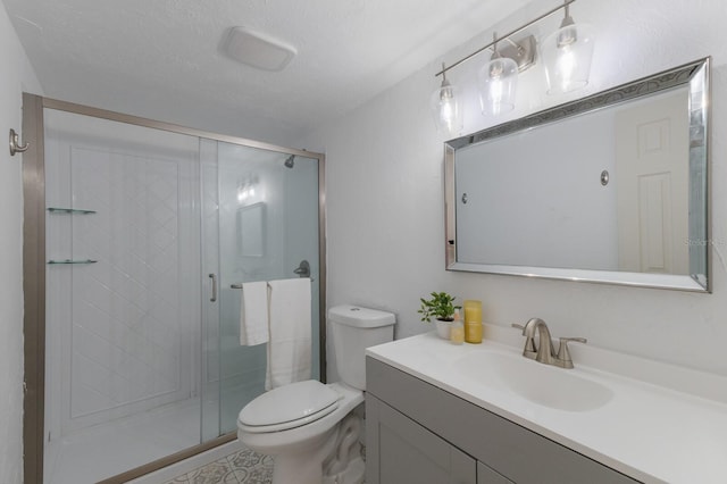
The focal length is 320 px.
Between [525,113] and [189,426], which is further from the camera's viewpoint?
[189,426]

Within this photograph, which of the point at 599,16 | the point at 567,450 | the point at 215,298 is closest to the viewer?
the point at 567,450

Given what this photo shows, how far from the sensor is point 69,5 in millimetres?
1122

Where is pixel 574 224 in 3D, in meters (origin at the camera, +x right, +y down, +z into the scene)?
(0.70, -0.06, 1.05)

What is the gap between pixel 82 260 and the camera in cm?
201

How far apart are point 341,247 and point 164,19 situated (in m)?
1.39

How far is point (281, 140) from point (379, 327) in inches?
69.6

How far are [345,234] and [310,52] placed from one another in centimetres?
103

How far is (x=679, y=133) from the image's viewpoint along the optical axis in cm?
84

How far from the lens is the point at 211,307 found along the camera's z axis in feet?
6.27

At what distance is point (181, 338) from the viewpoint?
2.34m

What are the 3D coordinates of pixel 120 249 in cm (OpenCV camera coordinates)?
(-165, 5, 215)

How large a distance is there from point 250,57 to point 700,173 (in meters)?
1.65

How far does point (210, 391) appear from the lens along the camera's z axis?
189cm

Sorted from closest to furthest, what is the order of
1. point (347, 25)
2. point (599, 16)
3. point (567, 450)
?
point (567, 450), point (599, 16), point (347, 25)

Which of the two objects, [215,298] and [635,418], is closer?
[635,418]

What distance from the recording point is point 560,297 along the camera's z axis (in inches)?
42.6

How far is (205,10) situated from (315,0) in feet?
1.36

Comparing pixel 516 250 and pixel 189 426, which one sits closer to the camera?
pixel 516 250

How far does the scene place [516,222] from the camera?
1216mm

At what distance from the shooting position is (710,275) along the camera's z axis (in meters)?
0.80

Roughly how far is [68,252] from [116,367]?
2.66ft

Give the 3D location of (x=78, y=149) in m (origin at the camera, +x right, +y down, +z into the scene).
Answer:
(-1.80, -0.58, 2.00)
